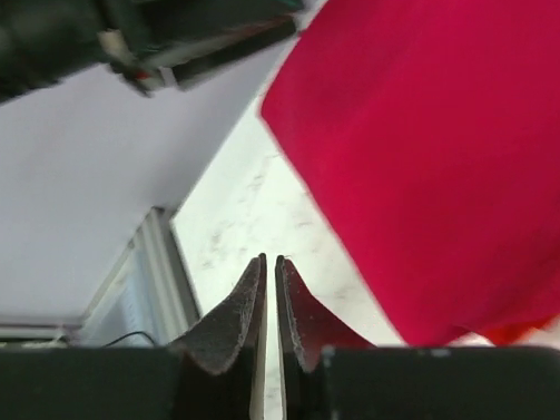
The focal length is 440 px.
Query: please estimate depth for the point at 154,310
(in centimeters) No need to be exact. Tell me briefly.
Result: From where the picture was taken, the point at 154,310 is about 58 cm away.
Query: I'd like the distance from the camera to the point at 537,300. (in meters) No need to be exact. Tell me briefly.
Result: The point at 537,300 is at a depth of 0.19 m.
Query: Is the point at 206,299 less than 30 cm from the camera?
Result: no
